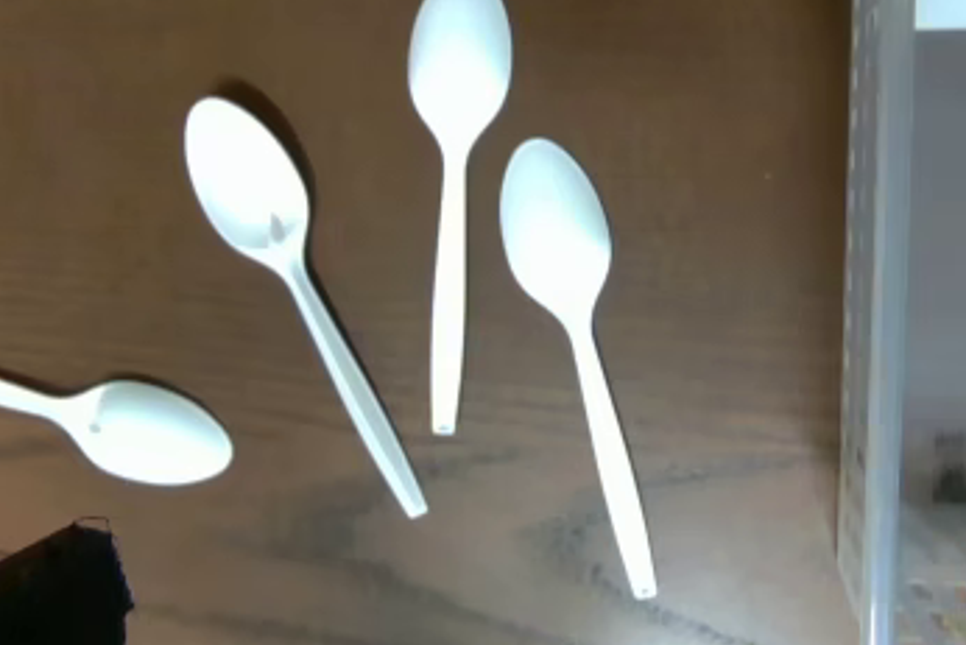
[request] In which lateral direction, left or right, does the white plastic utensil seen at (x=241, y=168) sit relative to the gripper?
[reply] left
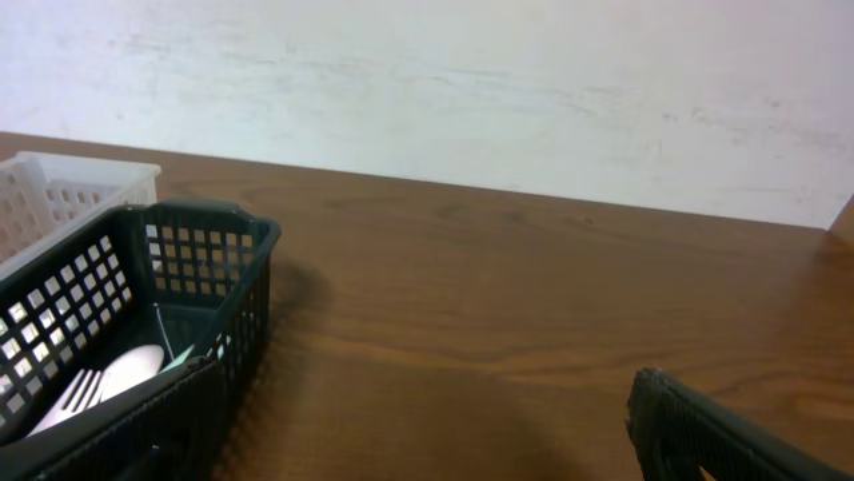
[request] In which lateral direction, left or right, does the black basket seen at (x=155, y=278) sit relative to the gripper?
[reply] left
